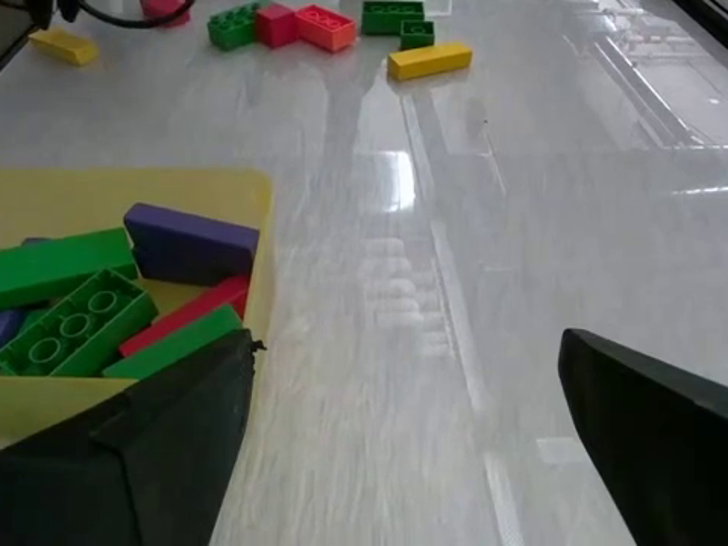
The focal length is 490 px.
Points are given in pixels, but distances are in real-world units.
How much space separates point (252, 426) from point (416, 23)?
429 mm

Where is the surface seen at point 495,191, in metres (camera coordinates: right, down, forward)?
(0.095, -0.059, 0.363)

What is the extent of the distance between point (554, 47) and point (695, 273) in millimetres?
304

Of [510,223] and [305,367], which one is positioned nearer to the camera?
[305,367]

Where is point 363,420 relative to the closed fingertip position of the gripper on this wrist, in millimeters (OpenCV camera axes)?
(-9, 55, 139)

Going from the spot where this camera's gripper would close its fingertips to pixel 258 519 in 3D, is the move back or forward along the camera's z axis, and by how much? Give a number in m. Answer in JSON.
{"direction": "forward", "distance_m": 0.109}

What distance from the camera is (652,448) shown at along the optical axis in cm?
7.8

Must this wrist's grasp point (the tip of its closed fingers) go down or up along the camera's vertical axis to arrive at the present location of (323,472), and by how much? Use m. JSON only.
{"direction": "down", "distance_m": 0.074}

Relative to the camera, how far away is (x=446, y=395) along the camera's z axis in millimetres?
259

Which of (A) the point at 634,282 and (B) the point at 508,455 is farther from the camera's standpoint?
(A) the point at 634,282

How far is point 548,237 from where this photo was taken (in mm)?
334

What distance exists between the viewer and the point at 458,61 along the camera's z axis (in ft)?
1.554

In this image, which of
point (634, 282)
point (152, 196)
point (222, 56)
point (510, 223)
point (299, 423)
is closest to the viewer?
point (299, 423)

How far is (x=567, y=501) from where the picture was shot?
225 mm

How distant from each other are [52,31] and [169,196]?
0.386 meters

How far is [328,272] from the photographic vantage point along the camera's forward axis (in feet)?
1.026

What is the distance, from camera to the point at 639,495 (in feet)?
0.270

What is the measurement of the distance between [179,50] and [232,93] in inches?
4.28

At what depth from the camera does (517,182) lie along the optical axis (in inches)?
14.57

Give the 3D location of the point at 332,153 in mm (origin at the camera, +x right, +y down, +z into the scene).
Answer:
(-25, -94, 392)

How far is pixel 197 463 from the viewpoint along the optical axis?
8.0 cm

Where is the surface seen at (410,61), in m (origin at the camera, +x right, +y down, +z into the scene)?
(0.042, -0.195, 0.459)

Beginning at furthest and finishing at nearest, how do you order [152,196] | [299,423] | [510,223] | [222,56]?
[222,56] → [510,223] → [152,196] → [299,423]

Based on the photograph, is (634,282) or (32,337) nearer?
(32,337)

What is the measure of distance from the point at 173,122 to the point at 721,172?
43.8cm

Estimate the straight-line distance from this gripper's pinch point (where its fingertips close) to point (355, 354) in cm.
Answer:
16.7

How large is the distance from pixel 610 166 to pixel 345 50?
11.07 inches
